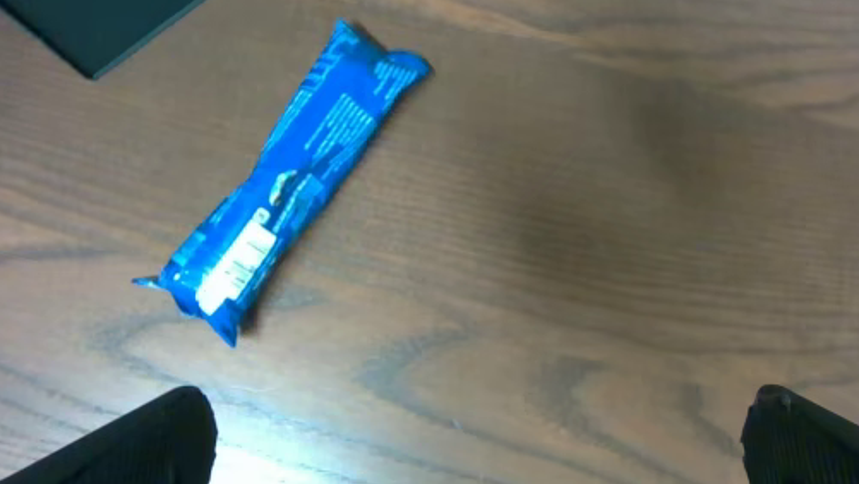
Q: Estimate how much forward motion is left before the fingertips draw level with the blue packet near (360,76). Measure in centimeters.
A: 22.0 centimeters.
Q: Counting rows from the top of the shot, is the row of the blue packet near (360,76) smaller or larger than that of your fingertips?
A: Smaller.
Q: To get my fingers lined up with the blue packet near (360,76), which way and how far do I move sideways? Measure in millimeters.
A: 58 millimeters to the left.
